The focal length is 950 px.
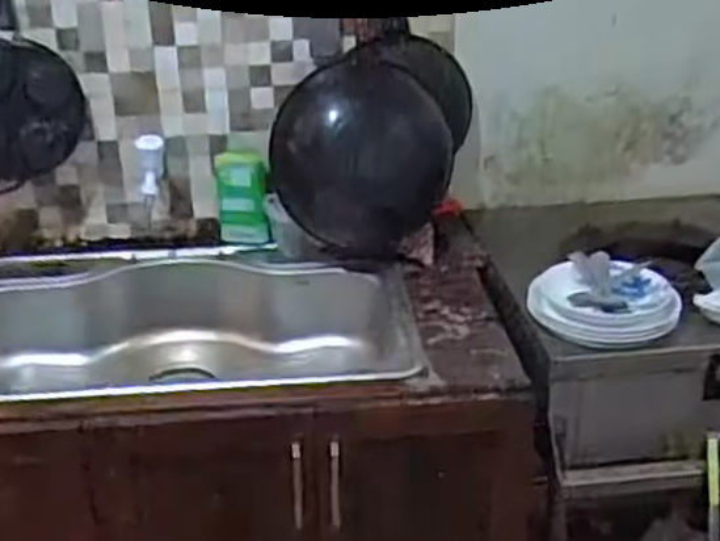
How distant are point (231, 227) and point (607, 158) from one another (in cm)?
73.0

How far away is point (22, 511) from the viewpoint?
1.459 m

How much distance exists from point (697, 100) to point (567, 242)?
1.340 feet

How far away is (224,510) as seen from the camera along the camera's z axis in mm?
1472

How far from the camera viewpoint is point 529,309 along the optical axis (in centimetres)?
149.1

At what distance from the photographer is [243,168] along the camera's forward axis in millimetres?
1781

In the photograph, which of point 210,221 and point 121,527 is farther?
point 210,221

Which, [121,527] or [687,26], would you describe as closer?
[121,527]

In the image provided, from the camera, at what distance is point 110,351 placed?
1.795 m

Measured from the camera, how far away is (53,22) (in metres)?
1.692

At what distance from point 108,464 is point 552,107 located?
1.030 m

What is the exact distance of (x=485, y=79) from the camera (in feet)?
5.926

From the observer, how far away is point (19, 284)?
174.4cm

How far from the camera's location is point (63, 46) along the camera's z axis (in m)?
1.713

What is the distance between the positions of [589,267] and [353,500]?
52.4 cm

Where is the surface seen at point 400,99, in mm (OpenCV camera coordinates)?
(69, -291, 1615)

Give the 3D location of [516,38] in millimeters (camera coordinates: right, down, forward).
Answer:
(290, -431, 1774)

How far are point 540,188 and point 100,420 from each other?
37.16 inches

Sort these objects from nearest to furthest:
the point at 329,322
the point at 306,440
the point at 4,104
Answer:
the point at 306,440 → the point at 4,104 → the point at 329,322

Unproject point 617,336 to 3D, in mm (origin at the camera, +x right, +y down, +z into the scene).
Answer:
(388, 100, 1444)

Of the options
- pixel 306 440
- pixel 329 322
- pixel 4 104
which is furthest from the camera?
pixel 329 322

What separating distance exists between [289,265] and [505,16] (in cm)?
61.1

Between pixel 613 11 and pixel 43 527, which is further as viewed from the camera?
pixel 613 11
